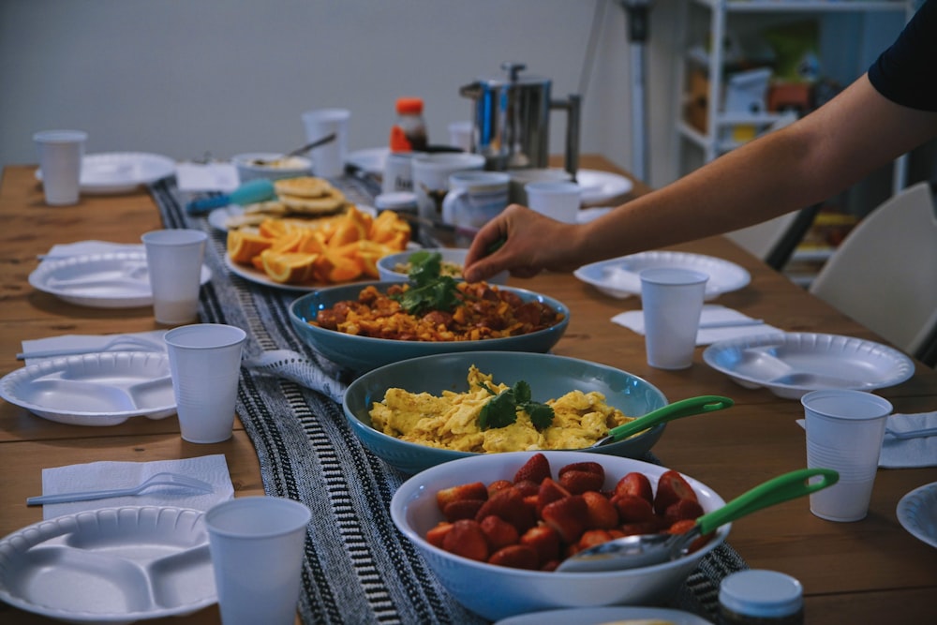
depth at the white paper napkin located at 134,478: 1.46 meters
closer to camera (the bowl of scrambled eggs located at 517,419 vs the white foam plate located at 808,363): the bowl of scrambled eggs
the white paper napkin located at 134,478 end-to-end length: 0.17 meters
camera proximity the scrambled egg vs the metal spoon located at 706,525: the metal spoon
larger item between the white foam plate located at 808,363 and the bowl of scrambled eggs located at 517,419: the bowl of scrambled eggs
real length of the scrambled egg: 0.24 meters
